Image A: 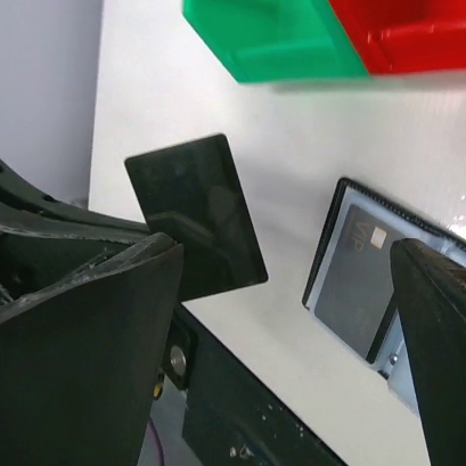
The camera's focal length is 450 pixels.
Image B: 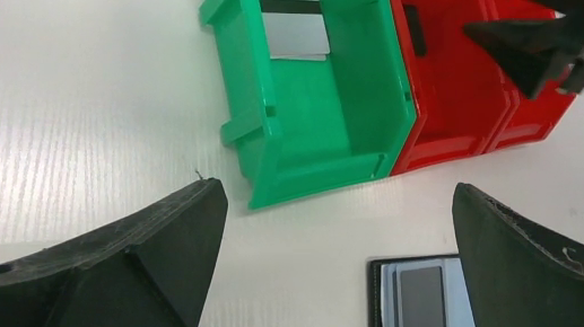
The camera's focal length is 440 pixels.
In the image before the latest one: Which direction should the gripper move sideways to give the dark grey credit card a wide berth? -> left
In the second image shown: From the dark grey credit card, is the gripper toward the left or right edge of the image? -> left
